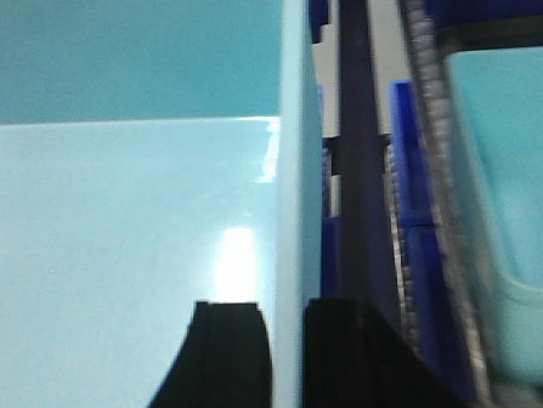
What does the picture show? A blurry close-up from above of a pale blue, smooth-walled container, with dark gripper fingers at the bottom edge and blue and metallic parts to the right.
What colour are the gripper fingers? The gripper fingers are black.
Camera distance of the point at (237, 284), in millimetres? Approx. 215 millimeters
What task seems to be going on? Possibly reaching into or gripping a container.
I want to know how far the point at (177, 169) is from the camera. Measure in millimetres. Approx. 235 millimeters
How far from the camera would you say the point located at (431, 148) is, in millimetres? Approx. 521 millimeters
